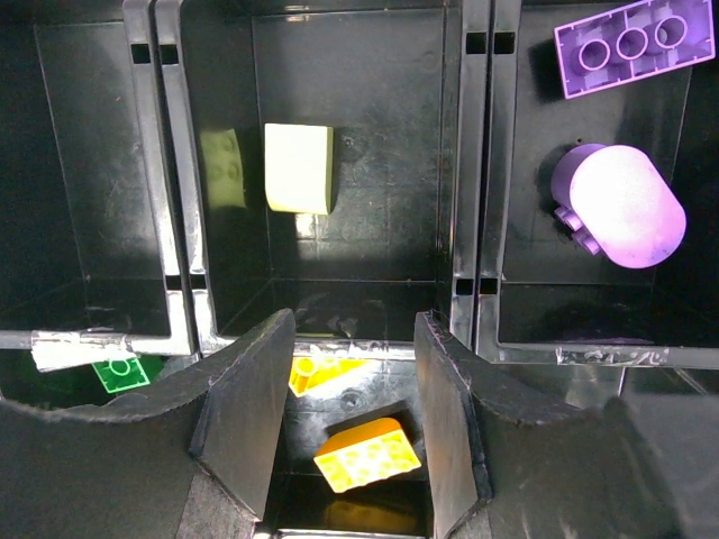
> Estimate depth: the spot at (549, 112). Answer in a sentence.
Seen from the camera, the spot at (549, 112) lies at a depth of 8.8 inches.
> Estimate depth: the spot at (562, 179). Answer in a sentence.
Seen from the camera, the spot at (562, 179) lies at a depth of 8.4 inches.
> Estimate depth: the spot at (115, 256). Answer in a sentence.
Seen from the camera, the spot at (115, 256) lies at a depth of 10.6 inches.
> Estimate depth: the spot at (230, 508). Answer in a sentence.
Seen from the camera, the spot at (230, 508) lies at a depth of 3.4 inches.
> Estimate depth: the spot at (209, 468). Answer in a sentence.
Seen from the camera, the spot at (209, 468) lies at a depth of 3.0 inches.
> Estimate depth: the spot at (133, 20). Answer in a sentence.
Seen from the camera, the spot at (133, 20) lies at a depth of 6.2 inches.
